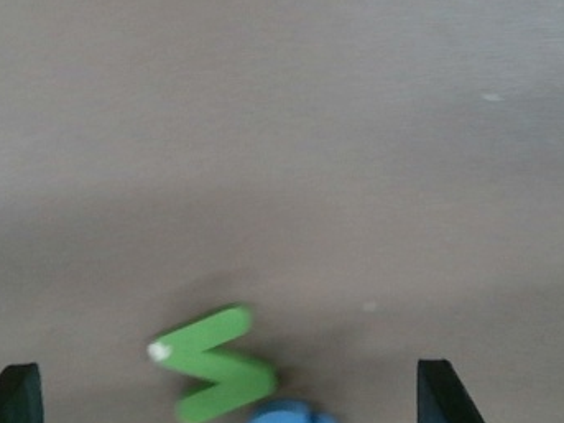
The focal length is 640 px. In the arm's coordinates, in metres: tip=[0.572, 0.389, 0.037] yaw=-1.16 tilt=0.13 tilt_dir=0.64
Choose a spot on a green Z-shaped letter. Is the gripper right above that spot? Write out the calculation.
Green Z-shaped letter: pixel (240, 381)
Going straight down, the gripper lands at: (238, 335)
Offset right in the picture: about 0.001 m
Offset up in the picture: about -0.013 m
Picture right, in the arm's axes = (cos(yaw), sin(yaw)) = (cos(-1.16), sin(-1.16)) = (0.399, -0.917)
Picture up, in the arm's axes = (-sin(yaw), cos(yaw)) = (0.917, 0.399)
Move = offset right * picture right + offset up * picture up = 0.001 * (0.399, -0.917) + (-0.013) * (0.917, 0.399) = (-0.012, -0.006) m
New position = tip + move = (0.572, 0.389) + (-0.012, -0.006) = (0.560, 0.383) m
Distance to move = sqrt((-0.012)^2 + (-0.006)^2) = 0.013 m
Lined up (within 0.02 m)? 0.013 < 0.02, so yes
